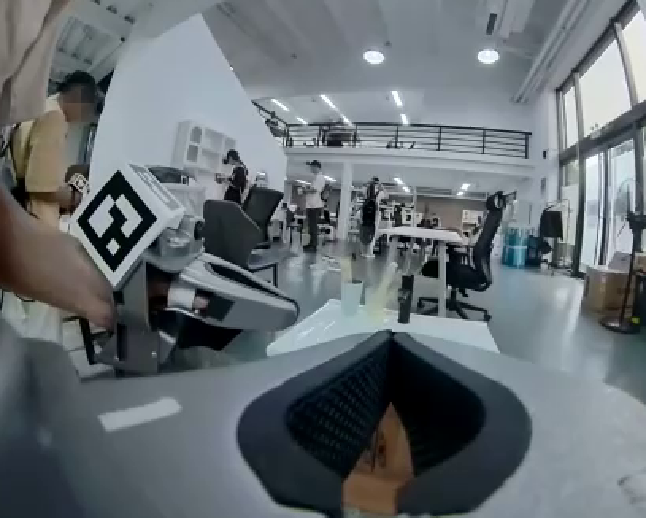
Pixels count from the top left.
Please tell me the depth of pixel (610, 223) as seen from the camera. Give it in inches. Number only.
76.4
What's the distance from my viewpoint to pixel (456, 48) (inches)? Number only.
151.0
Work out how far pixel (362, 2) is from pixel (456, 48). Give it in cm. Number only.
253.8
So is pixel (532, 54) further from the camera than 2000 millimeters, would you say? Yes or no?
yes
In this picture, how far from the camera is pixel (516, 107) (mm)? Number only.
4131
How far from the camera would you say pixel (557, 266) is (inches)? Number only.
132.9
